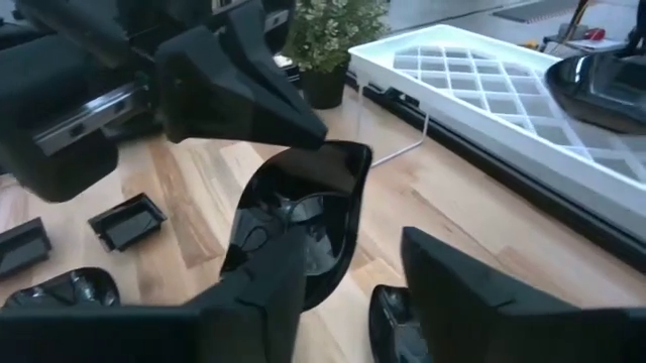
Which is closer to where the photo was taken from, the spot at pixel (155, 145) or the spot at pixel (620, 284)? spot at pixel (620, 284)
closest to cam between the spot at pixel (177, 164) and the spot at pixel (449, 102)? spot at pixel (449, 102)
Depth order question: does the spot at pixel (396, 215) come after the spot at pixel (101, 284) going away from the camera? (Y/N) Y.
